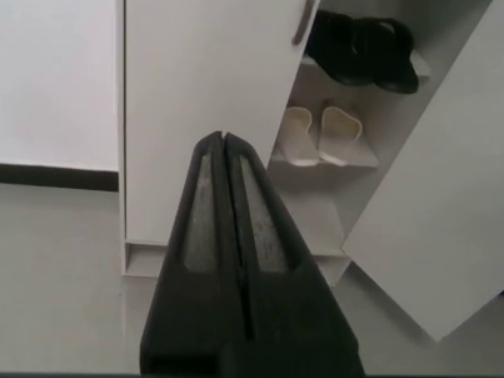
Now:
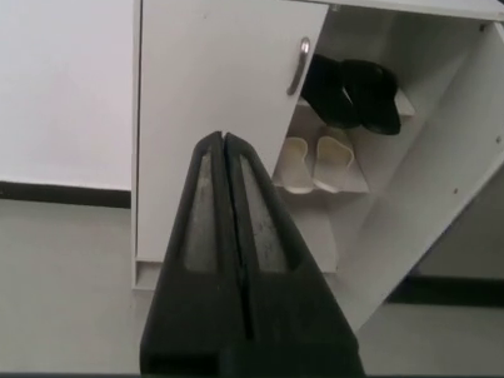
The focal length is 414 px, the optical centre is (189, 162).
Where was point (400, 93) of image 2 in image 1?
[416, 53]
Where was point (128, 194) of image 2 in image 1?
[115, 175]
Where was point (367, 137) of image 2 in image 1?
[375, 107]
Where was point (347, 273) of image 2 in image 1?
[352, 255]
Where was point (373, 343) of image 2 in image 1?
[382, 333]
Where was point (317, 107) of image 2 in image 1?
[323, 64]
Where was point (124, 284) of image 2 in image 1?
[113, 271]
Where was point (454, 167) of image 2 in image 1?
[478, 128]
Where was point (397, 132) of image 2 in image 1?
[413, 91]
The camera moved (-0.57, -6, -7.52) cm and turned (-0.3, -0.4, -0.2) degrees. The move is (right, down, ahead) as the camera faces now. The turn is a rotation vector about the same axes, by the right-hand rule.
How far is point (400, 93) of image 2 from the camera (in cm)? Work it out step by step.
In image 1: (416, 53)
Lens distortion: small
With the camera's turn undone = (416, 53) rotated by (0.3, 0.4, 0.2) degrees = (420, 51)
Shift in y = 51 − 93 = -42 px
Pixels from centre = 51 − 162 = -111 px
Depth = (focal length × move down − pixels from centre × move ahead) / shift = (414 × (-6) − (-111) × (-7.52)) / (-42) = (-2484 − 834.72) / (-42) = -3318.72 / (-42) = 79.0 cm
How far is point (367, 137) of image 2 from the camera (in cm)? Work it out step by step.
In image 1: (375, 107)
Lens distortion: small
With the camera's turn undone = (375, 107) rotated by (0.3, 0.4, 0.2) degrees = (379, 105)
Shift in y = 105 − 137 = -32 px
Pixels from centre = 105 − 162 = -57 px
Depth = (focal length × move down − pixels from centre × move ahead) / shift = (414 × (-6) − (-57) × (-7.52)) / (-32) = (-2484 − 428.64) / (-32) = -2912.64 / (-32) = 91.0 cm
